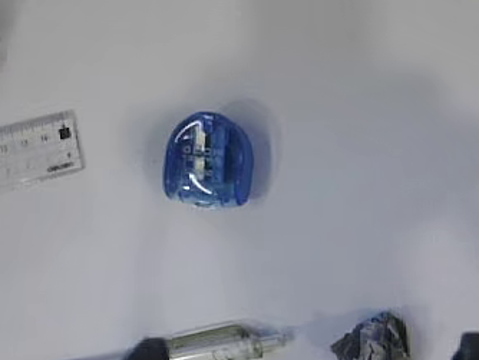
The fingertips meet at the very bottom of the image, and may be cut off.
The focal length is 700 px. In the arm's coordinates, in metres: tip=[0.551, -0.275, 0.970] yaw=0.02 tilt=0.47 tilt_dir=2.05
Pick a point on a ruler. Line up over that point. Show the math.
Ruler: at (17, 155)
Where the gripper would land: (390, 262)
Offset right in the picture ≈ -0.176 m
Offset up in the picture ≈ 0.049 m
Picture right, in the arm's axes = (cos(yaw), sin(yaw)) = (cos(0.02), sin(0.02)) = (1.000, 0.020)
Picture up, in the arm's axes = (-sin(yaw), cos(yaw)) = (-0.020, 1.000)
Move = offset right × picture right + offset up × picture up = -0.176 × (1.000, 0.020) + 0.049 × (-0.020, 1.000) = (-0.177, 0.045) m
Target = tip + move = (0.551, -0.275) + (-0.177, 0.045) = (0.374, -0.230) m
Distance to move = √((-0.177)² + 0.045²) = 0.183 m
Lined up already (within 0.02 m)? 0.183 ≥ 0.02, so no
